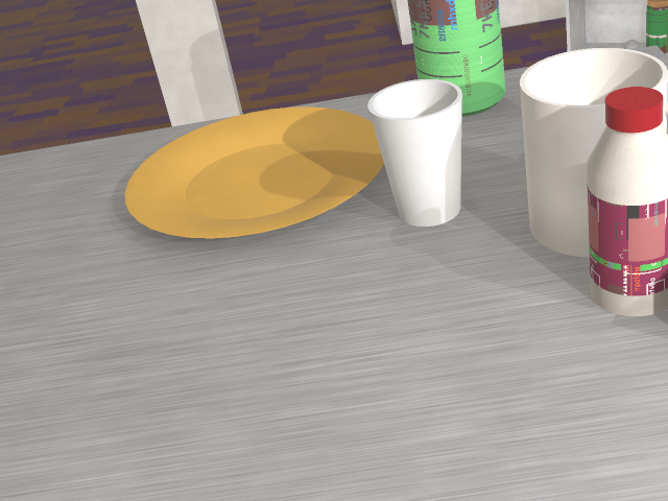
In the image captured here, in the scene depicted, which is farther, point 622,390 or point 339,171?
point 339,171

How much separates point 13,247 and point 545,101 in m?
0.434

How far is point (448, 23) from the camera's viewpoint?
765mm

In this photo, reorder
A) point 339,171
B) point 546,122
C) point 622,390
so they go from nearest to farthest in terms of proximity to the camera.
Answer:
point 622,390
point 546,122
point 339,171

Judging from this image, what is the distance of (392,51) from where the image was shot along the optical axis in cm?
271.9

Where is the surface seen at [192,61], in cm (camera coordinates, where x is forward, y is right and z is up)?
(188.2, -28.1, 37.6)

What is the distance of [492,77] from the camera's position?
798 mm

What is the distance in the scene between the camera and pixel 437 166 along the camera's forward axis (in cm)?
64.5

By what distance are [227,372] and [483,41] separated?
37.0cm

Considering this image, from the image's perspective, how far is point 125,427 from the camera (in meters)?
0.549

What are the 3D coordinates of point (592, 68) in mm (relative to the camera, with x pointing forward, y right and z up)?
(628, 172, 122)

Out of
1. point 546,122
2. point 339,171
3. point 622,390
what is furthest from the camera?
point 339,171

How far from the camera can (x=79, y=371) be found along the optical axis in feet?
1.977

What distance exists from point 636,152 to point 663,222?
0.045 m

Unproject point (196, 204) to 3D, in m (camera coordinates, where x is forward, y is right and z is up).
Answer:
(0.755, -0.109, 0.037)

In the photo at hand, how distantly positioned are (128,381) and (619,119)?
0.327 m

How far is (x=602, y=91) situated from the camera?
0.635 m

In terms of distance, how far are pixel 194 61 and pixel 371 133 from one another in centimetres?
117.5

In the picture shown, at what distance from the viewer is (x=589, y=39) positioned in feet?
8.227

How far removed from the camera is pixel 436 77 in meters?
0.797

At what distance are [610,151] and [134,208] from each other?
383mm

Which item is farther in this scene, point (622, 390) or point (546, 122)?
point (546, 122)
